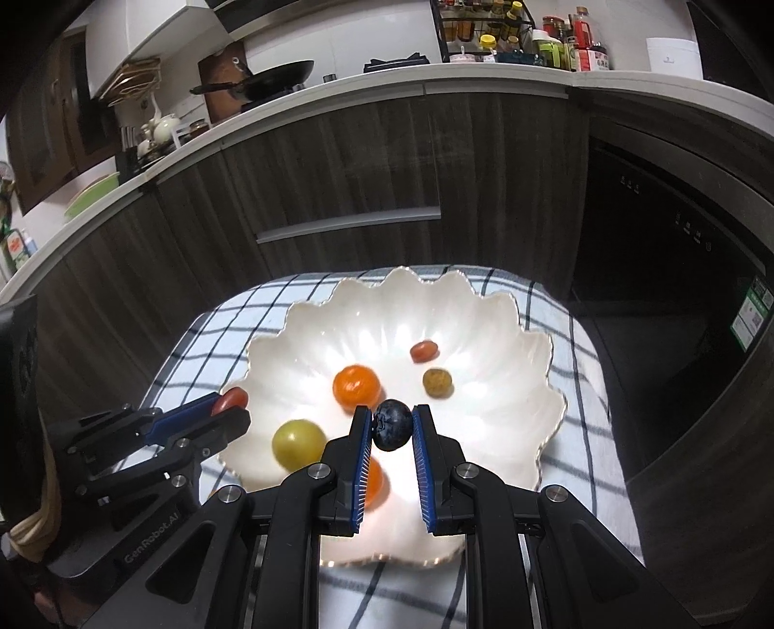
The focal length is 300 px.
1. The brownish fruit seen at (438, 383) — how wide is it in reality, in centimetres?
2.7 cm
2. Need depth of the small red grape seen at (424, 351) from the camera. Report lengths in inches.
11.7 in
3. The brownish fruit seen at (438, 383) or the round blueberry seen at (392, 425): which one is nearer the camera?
The round blueberry
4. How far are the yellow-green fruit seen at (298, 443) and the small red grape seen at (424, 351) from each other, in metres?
0.152 m
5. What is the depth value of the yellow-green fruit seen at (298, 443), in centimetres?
21.2 cm
